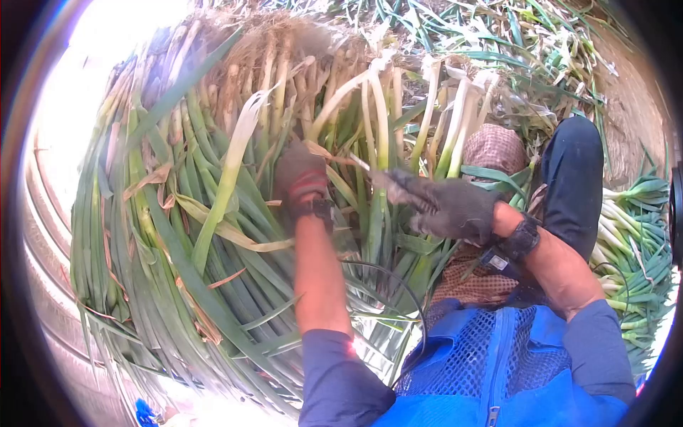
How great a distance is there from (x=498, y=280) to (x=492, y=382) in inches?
7.29

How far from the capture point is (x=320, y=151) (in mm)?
430

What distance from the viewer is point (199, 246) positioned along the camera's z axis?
262 mm

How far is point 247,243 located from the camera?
0.993 ft

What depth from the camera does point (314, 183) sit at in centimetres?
35.9

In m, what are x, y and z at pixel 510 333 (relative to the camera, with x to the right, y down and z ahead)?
(0.180, 0.130, 0.156)

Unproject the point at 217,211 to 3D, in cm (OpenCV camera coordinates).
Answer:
(-17.3, -0.4, 26.8)

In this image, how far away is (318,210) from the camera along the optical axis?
0.35 metres

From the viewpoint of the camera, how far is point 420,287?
1.373 ft

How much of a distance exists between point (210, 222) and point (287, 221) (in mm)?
198

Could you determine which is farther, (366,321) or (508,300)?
(366,321)

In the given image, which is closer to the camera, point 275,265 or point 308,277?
point 308,277

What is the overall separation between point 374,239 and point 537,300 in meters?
0.35

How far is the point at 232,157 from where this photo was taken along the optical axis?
0.26 meters

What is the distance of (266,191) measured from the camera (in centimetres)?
41.9

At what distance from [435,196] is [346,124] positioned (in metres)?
0.33

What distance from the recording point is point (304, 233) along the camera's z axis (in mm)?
334

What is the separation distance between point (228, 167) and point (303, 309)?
217 mm

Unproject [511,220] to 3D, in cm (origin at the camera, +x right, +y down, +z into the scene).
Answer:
(20.3, 0.8, 20.3)

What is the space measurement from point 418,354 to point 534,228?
0.25 m
